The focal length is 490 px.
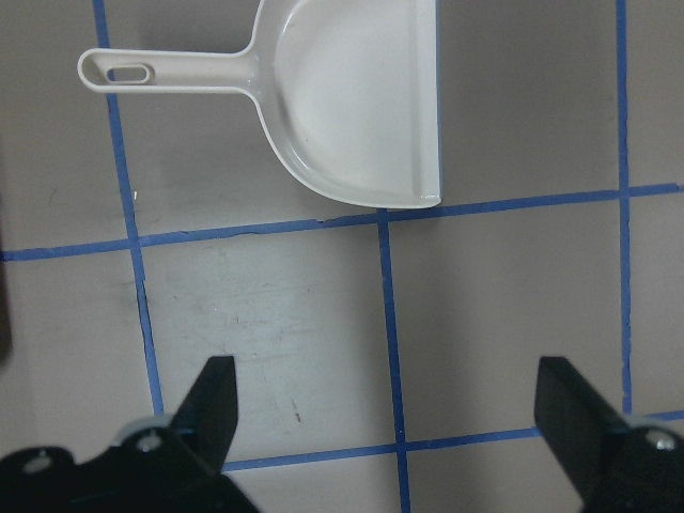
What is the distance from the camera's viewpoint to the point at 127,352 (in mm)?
485

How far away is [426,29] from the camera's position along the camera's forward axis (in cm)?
45.2

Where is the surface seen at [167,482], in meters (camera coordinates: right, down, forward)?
(-0.032, 0.041, 0.088)

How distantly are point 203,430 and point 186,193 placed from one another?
403 millimetres

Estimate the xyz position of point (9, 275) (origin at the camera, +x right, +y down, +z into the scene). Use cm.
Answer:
(-32.8, 1.9, 47.8)

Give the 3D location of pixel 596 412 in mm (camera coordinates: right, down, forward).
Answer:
(56, 35, 111)

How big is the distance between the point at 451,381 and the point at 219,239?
268 millimetres

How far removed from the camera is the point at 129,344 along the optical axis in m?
0.48

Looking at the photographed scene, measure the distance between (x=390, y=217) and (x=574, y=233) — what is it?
0.18 m

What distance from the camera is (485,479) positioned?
49.8 centimetres

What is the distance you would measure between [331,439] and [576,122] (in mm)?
396

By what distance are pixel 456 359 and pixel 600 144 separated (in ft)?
0.83

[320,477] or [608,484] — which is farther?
[320,477]

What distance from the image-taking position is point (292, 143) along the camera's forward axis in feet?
1.54

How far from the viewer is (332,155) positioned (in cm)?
47.1

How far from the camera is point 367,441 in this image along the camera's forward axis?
494 millimetres

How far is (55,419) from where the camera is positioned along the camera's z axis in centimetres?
48.6

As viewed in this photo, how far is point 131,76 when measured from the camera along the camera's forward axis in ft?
1.46

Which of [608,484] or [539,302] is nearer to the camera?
[608,484]

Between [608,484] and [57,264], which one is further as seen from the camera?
[57,264]
